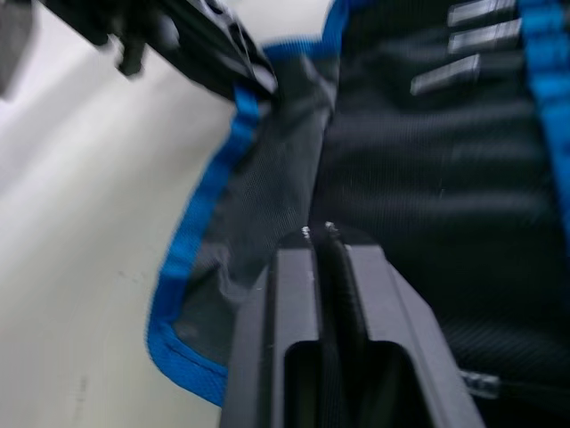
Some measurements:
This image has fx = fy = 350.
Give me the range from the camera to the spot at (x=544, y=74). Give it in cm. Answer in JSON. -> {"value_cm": 12.2}
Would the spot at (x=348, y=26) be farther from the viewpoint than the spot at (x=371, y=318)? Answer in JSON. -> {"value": true}
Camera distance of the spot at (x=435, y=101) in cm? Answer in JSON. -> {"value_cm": 13.3}
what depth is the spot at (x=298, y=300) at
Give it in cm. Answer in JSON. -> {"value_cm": 6.4}
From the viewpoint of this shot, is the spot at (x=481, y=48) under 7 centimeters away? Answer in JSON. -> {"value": false}
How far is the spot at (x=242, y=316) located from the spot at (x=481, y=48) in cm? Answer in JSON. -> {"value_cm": 14.0}
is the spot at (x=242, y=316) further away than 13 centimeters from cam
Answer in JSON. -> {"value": false}
